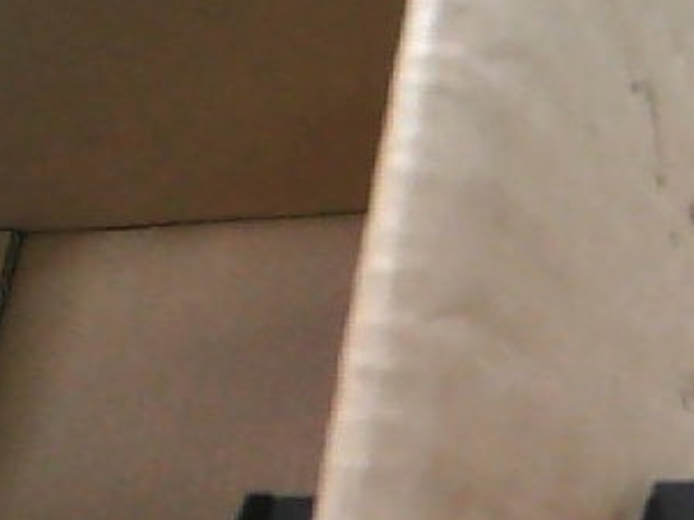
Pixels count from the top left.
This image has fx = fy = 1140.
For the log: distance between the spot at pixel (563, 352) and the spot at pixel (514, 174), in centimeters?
roughly 1.8cm
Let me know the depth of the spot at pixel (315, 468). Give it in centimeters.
roughly 38.8cm
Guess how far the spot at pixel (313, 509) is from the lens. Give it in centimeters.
roughly 10.3cm
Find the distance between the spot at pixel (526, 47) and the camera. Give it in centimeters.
roughly 10.2cm
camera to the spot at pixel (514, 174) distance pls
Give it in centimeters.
roughly 9.8cm
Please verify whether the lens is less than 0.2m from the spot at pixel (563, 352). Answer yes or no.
yes
